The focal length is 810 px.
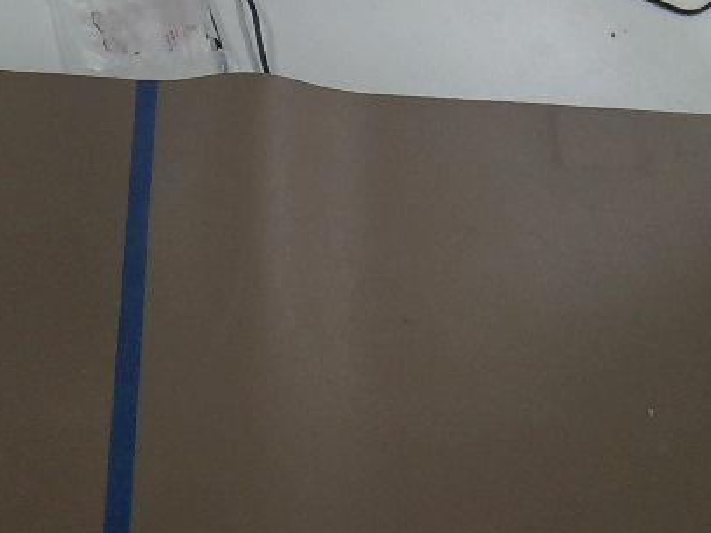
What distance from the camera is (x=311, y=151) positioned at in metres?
0.39

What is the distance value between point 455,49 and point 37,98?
0.29 meters

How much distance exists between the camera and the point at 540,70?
55.4 cm

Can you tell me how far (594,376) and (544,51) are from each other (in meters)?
0.28

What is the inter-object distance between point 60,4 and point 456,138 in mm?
280

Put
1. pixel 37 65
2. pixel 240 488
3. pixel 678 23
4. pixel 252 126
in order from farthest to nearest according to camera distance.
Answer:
1. pixel 678 23
2. pixel 37 65
3. pixel 252 126
4. pixel 240 488

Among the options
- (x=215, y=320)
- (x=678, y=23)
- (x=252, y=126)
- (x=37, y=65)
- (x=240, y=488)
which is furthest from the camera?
(x=678, y=23)

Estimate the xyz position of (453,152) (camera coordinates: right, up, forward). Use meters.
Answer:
(0.047, 0.055, 0.397)

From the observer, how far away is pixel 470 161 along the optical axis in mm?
397

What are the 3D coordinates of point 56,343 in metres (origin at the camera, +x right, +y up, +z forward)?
(-0.125, -0.032, 0.335)

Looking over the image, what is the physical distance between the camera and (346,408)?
34.6cm

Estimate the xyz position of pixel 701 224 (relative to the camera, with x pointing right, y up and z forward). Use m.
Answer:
(0.168, 0.020, 0.402)

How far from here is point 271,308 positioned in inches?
14.04

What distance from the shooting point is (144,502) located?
0.32 metres

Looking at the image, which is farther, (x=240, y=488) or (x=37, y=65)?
(x=37, y=65)

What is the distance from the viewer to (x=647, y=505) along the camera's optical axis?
0.35m

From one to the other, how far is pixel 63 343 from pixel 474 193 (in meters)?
0.20

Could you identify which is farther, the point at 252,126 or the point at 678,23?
the point at 678,23

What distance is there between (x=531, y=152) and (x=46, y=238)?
23.2cm

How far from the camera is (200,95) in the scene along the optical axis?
0.39 m

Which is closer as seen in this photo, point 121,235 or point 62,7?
point 121,235

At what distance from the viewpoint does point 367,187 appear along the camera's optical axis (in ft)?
1.26

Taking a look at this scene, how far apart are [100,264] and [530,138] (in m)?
0.21
